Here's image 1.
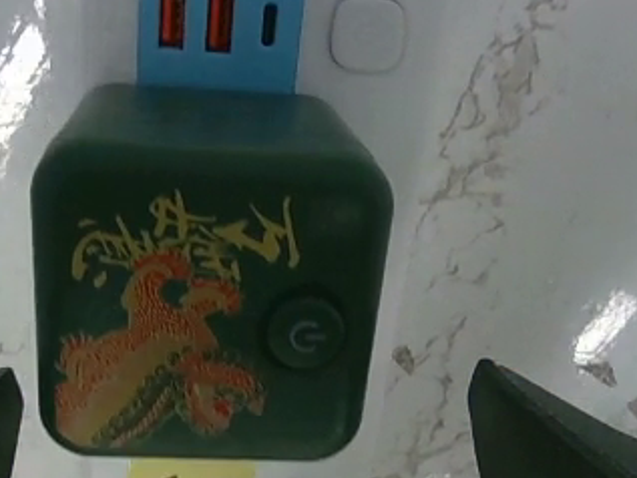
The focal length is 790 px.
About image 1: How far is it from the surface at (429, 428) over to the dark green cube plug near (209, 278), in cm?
14.3 cm
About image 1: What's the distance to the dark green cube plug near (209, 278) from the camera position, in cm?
12.3 cm
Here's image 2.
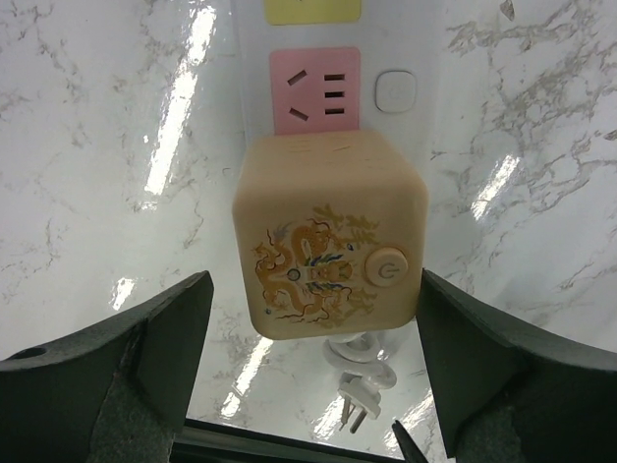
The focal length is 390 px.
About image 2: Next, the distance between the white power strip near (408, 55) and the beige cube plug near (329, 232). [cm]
10.9 cm
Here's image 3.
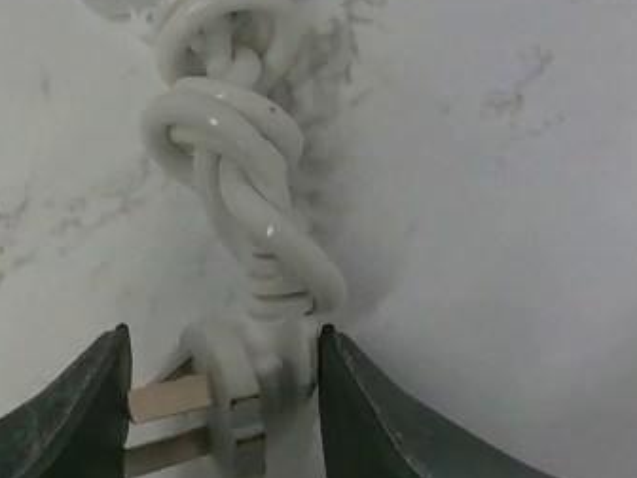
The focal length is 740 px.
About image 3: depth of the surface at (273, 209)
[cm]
14.8 cm
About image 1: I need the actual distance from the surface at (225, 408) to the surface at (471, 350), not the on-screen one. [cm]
12.3 cm
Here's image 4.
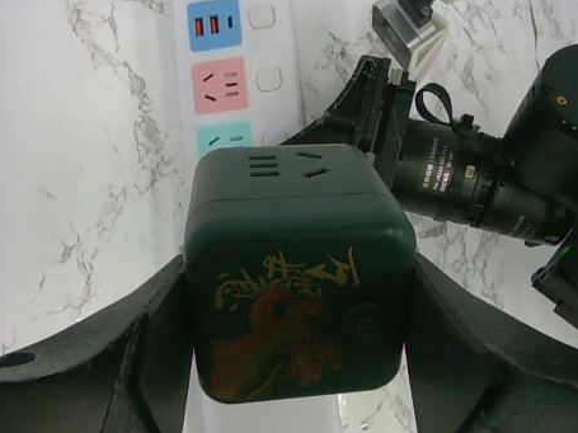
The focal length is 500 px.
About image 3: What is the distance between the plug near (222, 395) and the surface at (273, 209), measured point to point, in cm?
3.8 cm
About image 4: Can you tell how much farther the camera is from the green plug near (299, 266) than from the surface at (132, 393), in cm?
2.6 cm
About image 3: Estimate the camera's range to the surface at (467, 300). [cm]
16.0 cm
